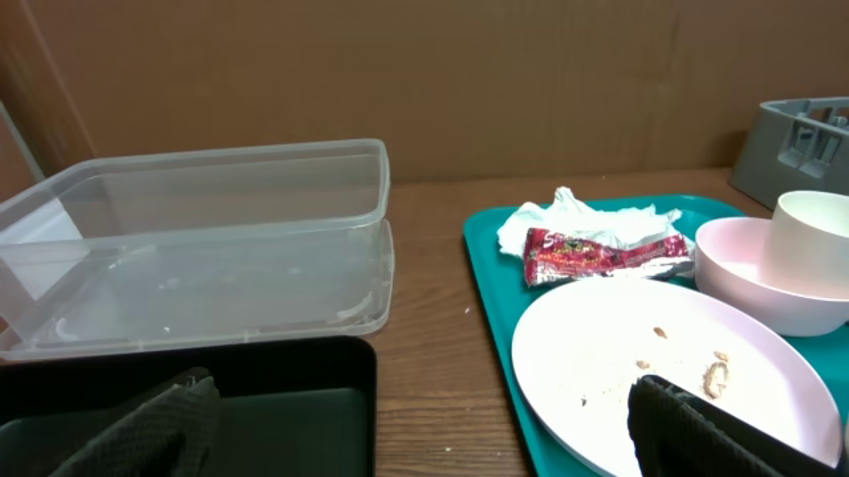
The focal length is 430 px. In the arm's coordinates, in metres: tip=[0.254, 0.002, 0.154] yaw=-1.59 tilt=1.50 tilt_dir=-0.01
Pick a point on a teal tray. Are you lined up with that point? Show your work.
Teal tray: pixel (506, 296)
Where the gripper would land, going straight down: below the image
Error right in the image ≈ 0.063 m
Error up in the image ≈ 0.239 m
Image right, in the arm's axes = (cos(yaw), sin(yaw)) = (cos(-1.59), sin(-1.59)) = (-0.019, -1.000)
Image up, in the arm's axes = (-sin(yaw), cos(yaw)) = (1.000, -0.019)
Move = error right * image right + error up * image up = 0.063 * (-0.019, -1.000) + 0.239 * (1.000, -0.019) = (0.238, -0.068) m
New position = tip + move = (0.254, 0.002) + (0.238, -0.068) = (0.492, -0.066) m
Distance to move = sqrt(0.238^2 + (-0.068)^2) = 0.248 m
Lined up (within 0.02 m)? 0.248 >= 0.02, so no
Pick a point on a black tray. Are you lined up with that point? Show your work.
Black tray: pixel (296, 386)
Where the gripper would land, going straight down: below the image
Error right in the image ≈ -0.097 m
Error up in the image ≈ 0.142 m
Image right, in the arm's axes = (cos(yaw), sin(yaw)) = (cos(-1.59), sin(-1.59)) = (-0.019, -1.000)
Image up, in the arm's axes = (-sin(yaw), cos(yaw)) = (1.000, -0.019)
Move = error right * image right + error up * image up = -0.097 * (-0.019, -1.000) + 0.142 * (1.000, -0.019) = (0.144, 0.094) m
New position = tip + move = (0.254, 0.002) + (0.144, 0.094) = (0.398, 0.096) m
Distance to move = sqrt(0.144^2 + 0.094^2) = 0.172 m
Lined up (within 0.02 m)? 0.172 >= 0.02, so no
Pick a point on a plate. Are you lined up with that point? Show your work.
Plate: pixel (605, 323)
Where the gripper would land, going straight down: below the image
Error right in the image ≈ 0.133 m
Error up in the image ≈ 0.192 m
Image right, in the arm's axes = (cos(yaw), sin(yaw)) = (cos(-1.59), sin(-1.59)) = (-0.019, -1.000)
Image up, in the arm's axes = (-sin(yaw), cos(yaw)) = (1.000, -0.019)
Move = error right * image right + error up * image up = 0.133 * (-0.019, -1.000) + 0.192 * (1.000, -0.019) = (0.189, -0.137) m
New position = tip + move = (0.254, 0.002) + (0.189, -0.137) = (0.443, -0.135) m
Distance to move = sqrt(0.189^2 + (-0.137)^2) = 0.233 m
Lined up (within 0.02 m)? 0.233 >= 0.02, so no
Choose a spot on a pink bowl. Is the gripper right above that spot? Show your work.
Pink bowl: pixel (800, 316)
Where the gripper would land, going straight down: below the image
Error right in the image ≈ 0.255 m
Error up in the image ≈ 0.166 m
Image right, in the arm's axes = (cos(yaw), sin(yaw)) = (cos(-1.59), sin(-1.59)) = (-0.019, -1.000)
Image up, in the arm's axes = (-sin(yaw), cos(yaw)) = (1.000, -0.019)
Move = error right * image right + error up * image up = 0.255 * (-0.019, -1.000) + 0.166 * (1.000, -0.019) = (0.161, -0.258) m
New position = tip + move = (0.254, 0.002) + (0.161, -0.258) = (0.415, -0.256) m
Distance to move = sqrt(0.161^2 + (-0.258)^2) = 0.304 m
Lined up (within 0.02 m)? 0.304 >= 0.02, so no
